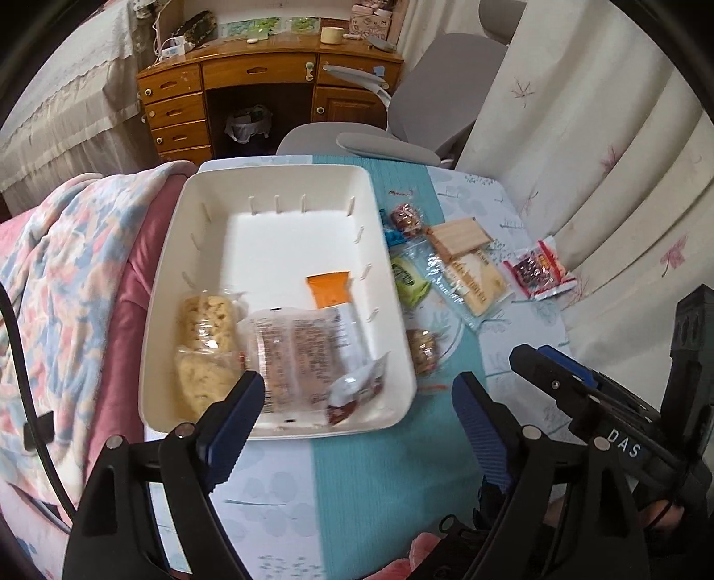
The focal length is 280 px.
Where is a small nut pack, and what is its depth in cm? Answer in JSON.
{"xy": [422, 350], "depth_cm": 30.3}
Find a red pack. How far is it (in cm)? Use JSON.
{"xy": [538, 270], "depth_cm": 39.2}
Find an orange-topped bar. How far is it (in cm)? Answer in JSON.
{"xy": [330, 290], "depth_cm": 32.6}
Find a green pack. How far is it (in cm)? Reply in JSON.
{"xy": [408, 278], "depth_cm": 35.8}
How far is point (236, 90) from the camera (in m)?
1.075
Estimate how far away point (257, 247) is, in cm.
35.6
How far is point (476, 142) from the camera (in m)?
0.497
